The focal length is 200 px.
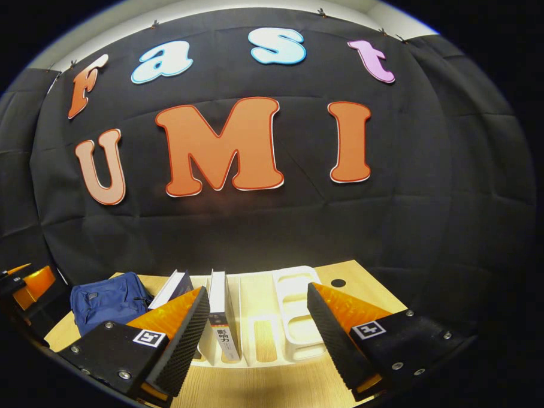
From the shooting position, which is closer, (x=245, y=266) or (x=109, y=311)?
(x=109, y=311)

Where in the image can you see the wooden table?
[260,393]

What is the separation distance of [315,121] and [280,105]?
0.12m

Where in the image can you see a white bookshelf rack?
(293, 320)

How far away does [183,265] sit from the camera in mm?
677

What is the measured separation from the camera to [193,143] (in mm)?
506

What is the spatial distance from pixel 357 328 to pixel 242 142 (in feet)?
1.80

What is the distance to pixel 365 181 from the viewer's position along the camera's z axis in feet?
2.11

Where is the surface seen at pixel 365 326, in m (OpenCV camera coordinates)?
(0.050, 0.069, 0.070)

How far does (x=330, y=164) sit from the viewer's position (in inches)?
23.71

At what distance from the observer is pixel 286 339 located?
274 millimetres

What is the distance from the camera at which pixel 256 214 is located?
625 millimetres

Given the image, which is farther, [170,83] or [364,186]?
[364,186]

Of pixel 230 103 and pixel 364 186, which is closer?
pixel 230 103

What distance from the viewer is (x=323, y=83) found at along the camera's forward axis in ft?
1.69

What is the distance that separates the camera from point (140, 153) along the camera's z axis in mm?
494

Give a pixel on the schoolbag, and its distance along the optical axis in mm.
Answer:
[107,300], 375 mm

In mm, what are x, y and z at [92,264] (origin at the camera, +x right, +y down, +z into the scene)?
(-869, 344, 590)

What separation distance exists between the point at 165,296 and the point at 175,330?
0.27m

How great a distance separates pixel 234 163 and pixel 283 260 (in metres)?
0.44
